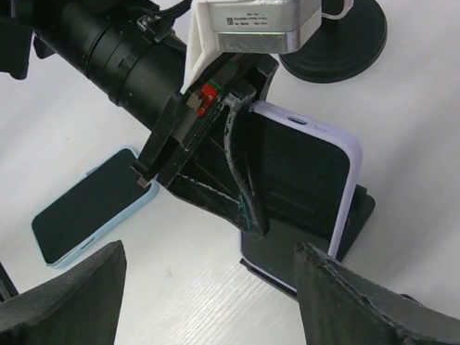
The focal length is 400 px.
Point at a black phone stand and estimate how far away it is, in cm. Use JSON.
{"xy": [344, 45], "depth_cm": 40.5}
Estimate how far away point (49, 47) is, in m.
0.25
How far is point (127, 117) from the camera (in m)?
0.48
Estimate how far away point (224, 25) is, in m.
0.18
